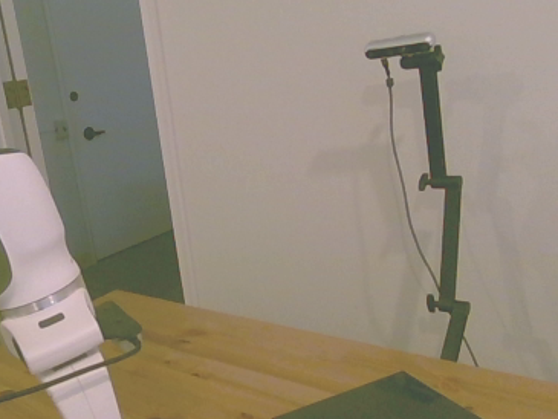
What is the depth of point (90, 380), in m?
0.476
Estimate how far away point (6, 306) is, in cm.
50.3
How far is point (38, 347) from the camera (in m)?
0.471
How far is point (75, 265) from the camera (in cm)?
53.5
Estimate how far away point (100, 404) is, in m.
0.476
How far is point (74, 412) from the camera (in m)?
0.469
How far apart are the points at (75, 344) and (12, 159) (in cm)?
16.0
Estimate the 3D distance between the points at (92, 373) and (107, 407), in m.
0.030
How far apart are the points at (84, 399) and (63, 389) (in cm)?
1.9
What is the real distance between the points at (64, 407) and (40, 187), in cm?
18.1
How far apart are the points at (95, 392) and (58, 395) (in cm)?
2.8
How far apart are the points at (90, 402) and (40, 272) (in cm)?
11.5
